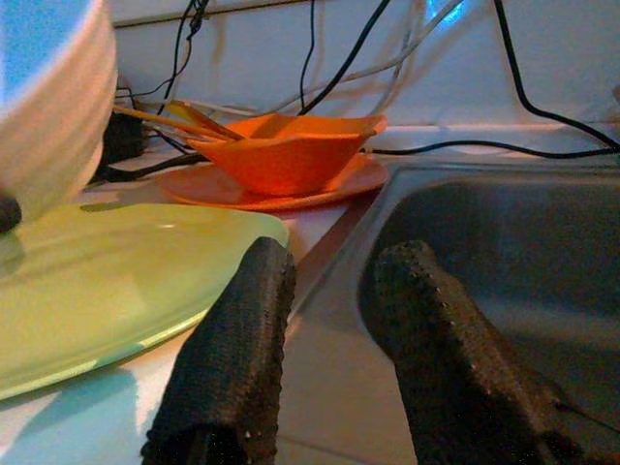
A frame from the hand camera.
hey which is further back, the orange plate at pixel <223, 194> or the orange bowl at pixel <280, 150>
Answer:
The orange plate is further.
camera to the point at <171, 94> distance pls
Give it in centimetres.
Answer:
It's 63.0 cm away.
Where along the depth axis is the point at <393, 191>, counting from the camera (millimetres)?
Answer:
Depth: 370 mm.
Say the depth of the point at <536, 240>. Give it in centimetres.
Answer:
40.3 cm from the camera.
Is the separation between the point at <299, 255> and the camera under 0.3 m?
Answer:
Yes.
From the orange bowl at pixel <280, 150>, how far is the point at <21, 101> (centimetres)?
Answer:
~20.0 cm
